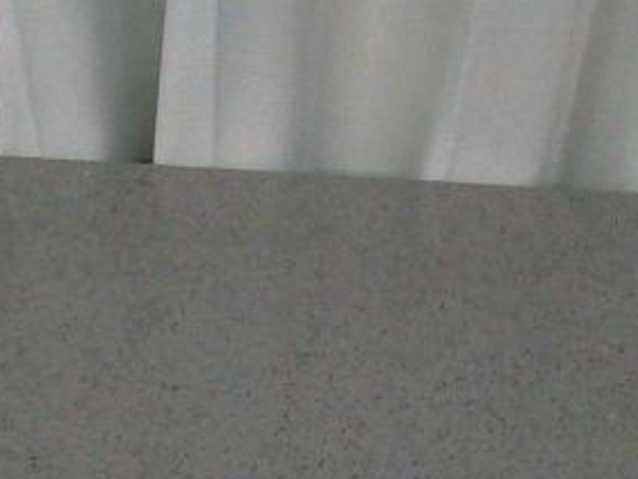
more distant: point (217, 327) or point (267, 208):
point (267, 208)
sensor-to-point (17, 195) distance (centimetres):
63.8
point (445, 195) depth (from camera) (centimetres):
67.5
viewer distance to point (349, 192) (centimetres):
67.0
